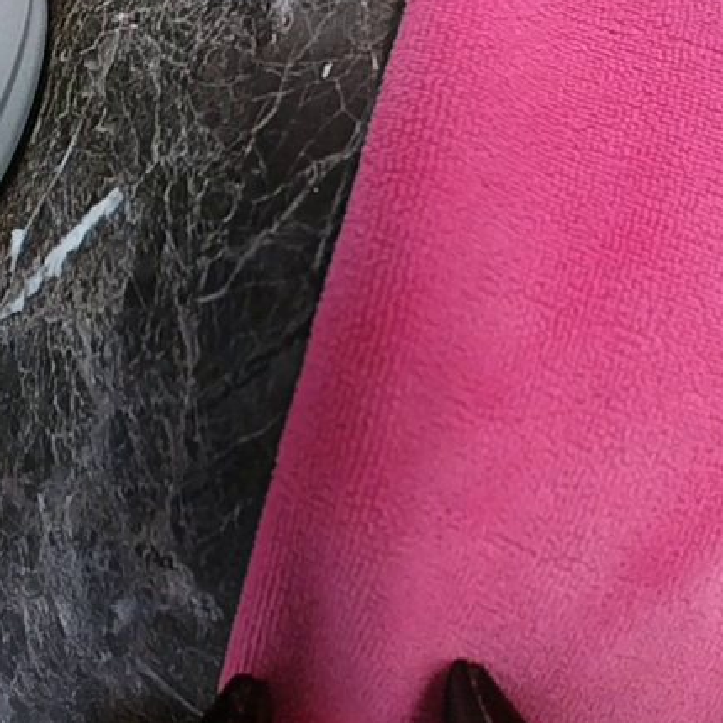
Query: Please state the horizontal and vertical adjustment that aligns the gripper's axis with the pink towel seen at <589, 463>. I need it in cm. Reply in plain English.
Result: 3.3 cm right and 4.5 cm up should do it.
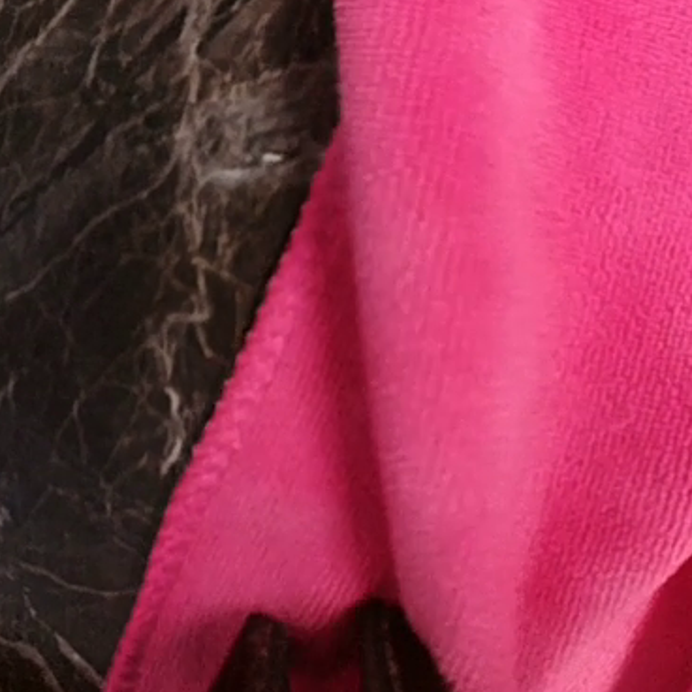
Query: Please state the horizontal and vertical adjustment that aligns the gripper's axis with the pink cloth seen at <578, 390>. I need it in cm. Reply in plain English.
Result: 3.2 cm right and 4.4 cm up should do it.
